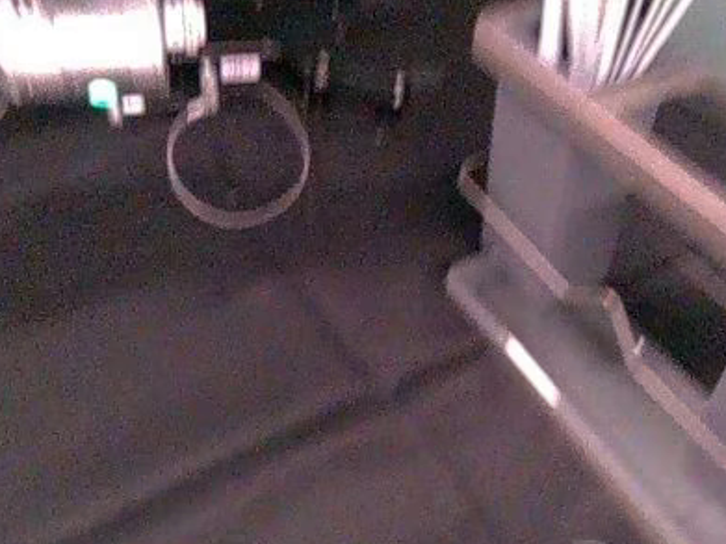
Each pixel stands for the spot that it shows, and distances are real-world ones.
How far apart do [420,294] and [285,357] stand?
8.9cm

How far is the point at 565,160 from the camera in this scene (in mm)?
305

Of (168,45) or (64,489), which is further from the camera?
(168,45)

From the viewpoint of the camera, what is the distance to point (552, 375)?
1.215 feet

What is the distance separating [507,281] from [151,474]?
21.7 cm

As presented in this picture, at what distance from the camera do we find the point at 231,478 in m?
0.339

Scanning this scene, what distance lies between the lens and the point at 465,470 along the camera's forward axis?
1.119 ft

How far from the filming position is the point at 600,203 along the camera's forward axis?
32.3 centimetres

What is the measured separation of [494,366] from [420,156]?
18.9 cm

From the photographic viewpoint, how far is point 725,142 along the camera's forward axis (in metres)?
0.252

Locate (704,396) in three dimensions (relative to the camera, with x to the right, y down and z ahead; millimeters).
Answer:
(171, 62, 359)

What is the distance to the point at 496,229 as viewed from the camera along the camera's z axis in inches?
14.46

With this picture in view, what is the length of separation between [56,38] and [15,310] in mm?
153

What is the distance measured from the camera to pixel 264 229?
0.463 meters

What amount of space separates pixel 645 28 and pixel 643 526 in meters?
0.208

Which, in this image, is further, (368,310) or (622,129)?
(368,310)

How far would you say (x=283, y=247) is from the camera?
0.451m

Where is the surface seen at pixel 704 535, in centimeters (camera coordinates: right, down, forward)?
(14.6, 11.3, 30.4)

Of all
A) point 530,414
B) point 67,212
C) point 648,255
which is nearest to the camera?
point 530,414

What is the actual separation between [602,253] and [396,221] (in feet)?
0.503

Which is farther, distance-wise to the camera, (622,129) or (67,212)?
(67,212)

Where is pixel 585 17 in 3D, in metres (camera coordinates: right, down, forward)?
(0.087, -0.099, 0.286)

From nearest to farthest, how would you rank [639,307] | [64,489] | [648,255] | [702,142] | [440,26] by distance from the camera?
[702,142] → [64,489] → [639,307] → [648,255] → [440,26]
